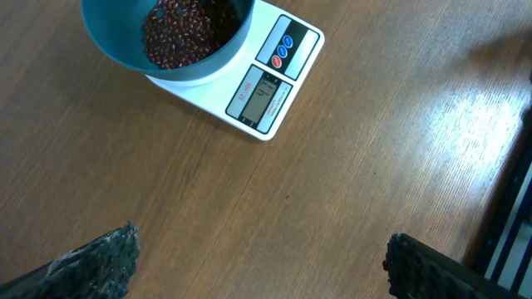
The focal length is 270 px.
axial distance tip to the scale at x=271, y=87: 25 centimetres
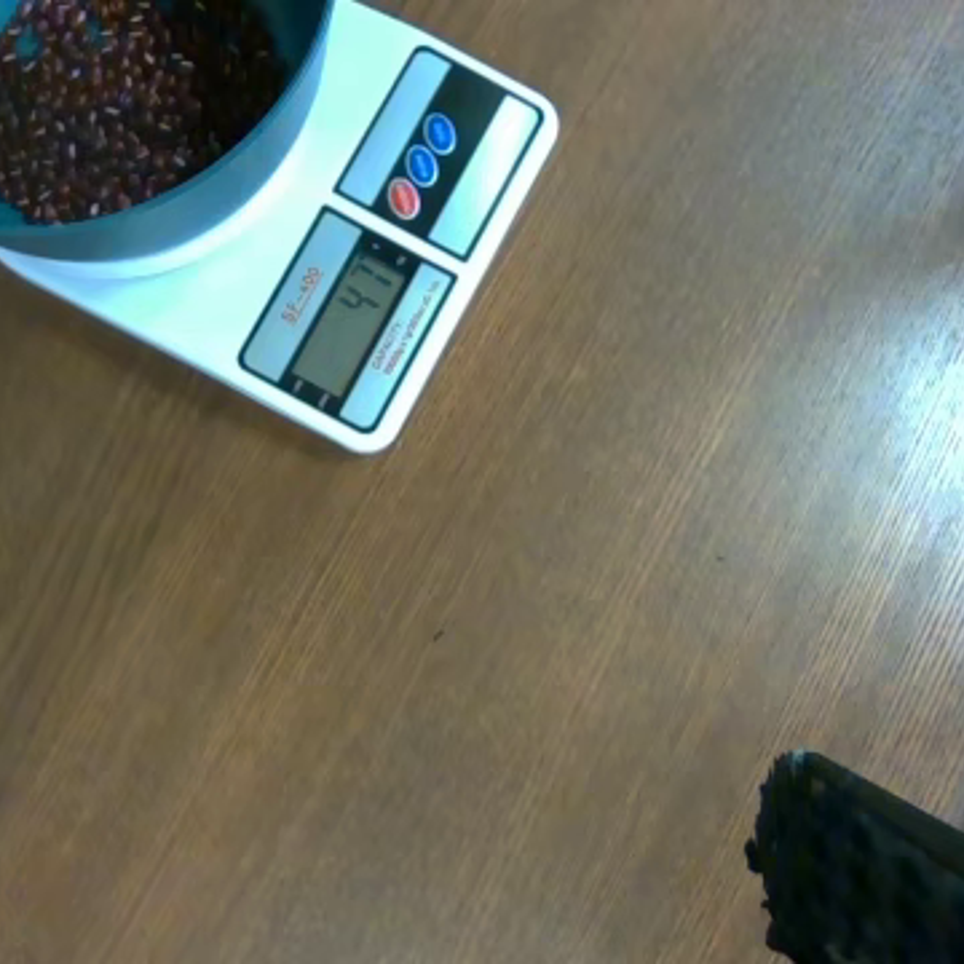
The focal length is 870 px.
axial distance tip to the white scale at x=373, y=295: 24 centimetres
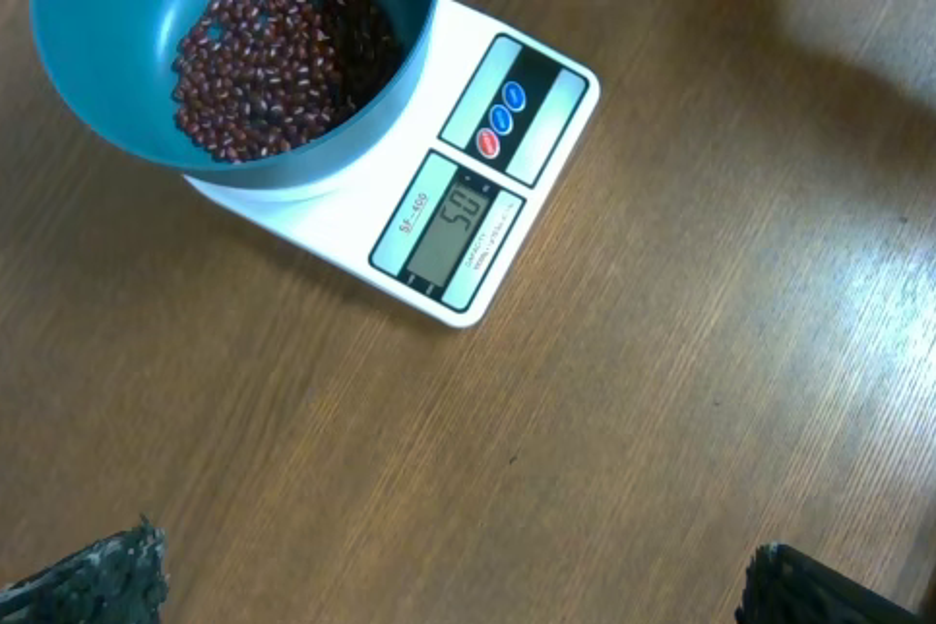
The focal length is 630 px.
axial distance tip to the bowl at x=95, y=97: 21 centimetres
